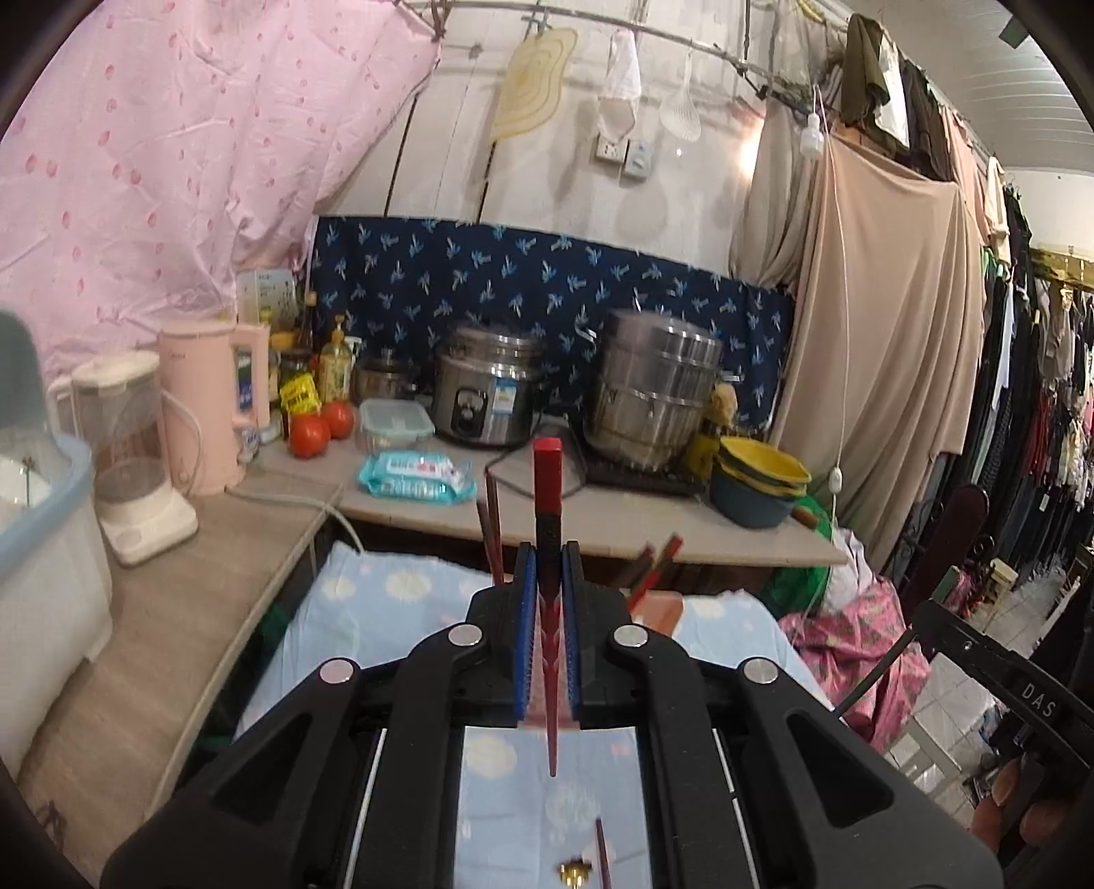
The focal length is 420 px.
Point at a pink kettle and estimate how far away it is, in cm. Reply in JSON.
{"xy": [211, 404], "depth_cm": 44.6}
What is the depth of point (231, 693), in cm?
27.1
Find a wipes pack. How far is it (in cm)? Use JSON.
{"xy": [417, 474], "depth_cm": 67.5}
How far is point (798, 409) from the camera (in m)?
1.12
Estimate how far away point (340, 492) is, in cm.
60.2
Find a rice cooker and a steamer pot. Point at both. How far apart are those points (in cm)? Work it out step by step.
Rice cooker: at (489, 390), depth ≈ 86.9 cm
Steamer pot: at (650, 390), depth ≈ 81.9 cm
Offset across the image ≈ 32.6 cm
Depth offset = 86.9 − 81.9 = 5.0 cm
Total distance = √(offset across the image² + depth offset²) = √(32.6² + 5.0²) = 33.0 cm
